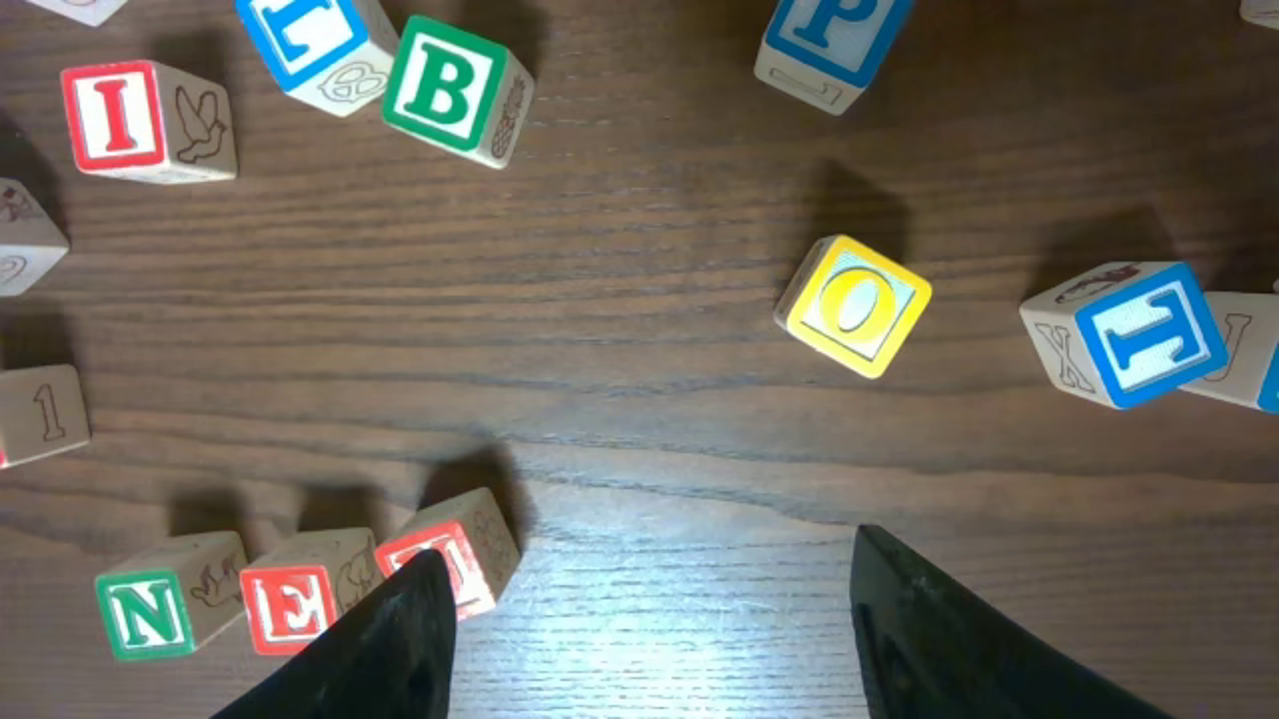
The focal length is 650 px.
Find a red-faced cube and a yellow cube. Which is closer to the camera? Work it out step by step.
Red-faced cube: pixel (304, 586), depth ≈ 20.1 cm
Yellow cube: pixel (854, 300), depth ≈ 17.4 cm
Compare the depths: 17.4 < 20.1
Closer to the camera: yellow cube
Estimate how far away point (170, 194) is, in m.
0.22
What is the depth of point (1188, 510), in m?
0.20
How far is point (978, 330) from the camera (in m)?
0.20
